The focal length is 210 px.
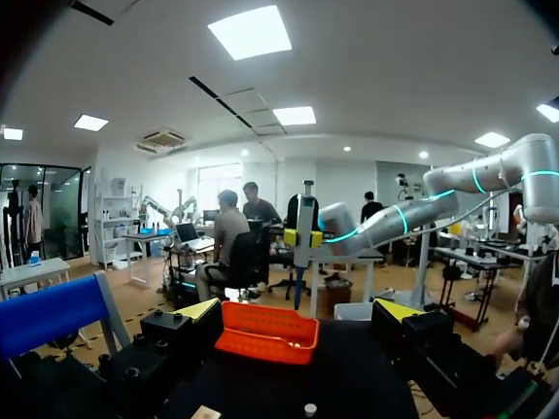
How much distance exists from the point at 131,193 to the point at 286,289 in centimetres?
413.1

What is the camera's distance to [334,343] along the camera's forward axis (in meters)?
0.476

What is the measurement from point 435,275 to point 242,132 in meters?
4.655

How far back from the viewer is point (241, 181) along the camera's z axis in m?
5.684

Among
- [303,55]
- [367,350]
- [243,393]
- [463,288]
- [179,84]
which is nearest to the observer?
[243,393]

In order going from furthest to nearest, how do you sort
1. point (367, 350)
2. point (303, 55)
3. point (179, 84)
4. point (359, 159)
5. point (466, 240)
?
point (359, 159)
point (466, 240)
point (179, 84)
point (303, 55)
point (367, 350)

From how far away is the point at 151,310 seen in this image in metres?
1.835

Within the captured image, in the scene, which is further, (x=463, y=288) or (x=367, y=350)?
(x=463, y=288)

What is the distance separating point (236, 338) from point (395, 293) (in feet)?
7.775

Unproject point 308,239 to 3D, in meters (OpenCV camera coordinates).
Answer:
(0.047, 0.049, 0.331)

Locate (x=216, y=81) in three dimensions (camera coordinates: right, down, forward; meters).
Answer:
(-0.764, -1.517, 2.009)

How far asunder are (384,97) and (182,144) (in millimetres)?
3922

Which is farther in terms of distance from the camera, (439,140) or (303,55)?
(439,140)

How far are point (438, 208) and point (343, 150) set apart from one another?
165.68 inches

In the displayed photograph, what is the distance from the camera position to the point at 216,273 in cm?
182.6

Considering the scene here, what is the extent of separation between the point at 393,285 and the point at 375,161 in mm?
3342

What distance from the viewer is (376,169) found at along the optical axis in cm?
490.6

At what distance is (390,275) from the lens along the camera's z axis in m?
3.303

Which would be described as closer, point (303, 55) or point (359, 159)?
point (303, 55)

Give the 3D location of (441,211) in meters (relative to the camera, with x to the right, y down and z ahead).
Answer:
(0.485, -0.005, 0.481)

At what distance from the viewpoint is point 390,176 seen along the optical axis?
4.832m

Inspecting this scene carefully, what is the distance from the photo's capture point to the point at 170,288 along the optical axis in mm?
2480

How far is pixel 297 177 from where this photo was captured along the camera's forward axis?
17.459 ft
